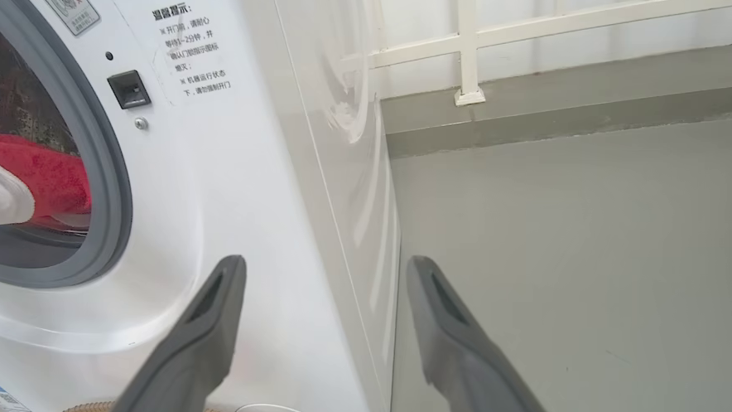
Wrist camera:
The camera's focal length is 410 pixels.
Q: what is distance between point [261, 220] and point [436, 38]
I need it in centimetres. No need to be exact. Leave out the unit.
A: 97
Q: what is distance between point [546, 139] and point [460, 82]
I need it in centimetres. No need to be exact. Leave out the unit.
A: 29
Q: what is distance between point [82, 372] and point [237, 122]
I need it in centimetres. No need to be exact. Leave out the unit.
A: 39
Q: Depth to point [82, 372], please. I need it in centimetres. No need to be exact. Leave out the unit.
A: 41
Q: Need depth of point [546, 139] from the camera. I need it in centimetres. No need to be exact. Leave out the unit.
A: 102
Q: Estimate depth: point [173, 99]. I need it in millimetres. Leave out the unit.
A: 219
